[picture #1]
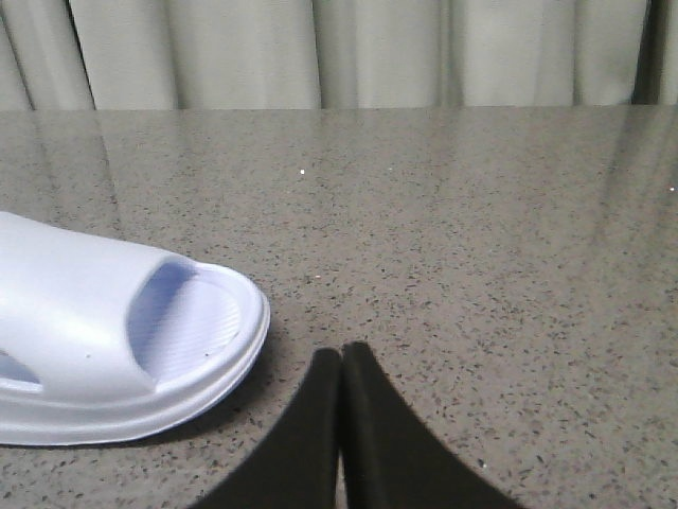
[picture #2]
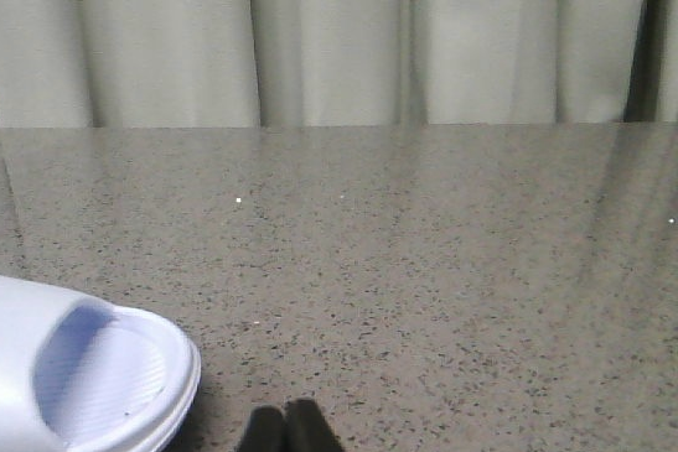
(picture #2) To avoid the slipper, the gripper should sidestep right.
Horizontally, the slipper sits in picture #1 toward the left.
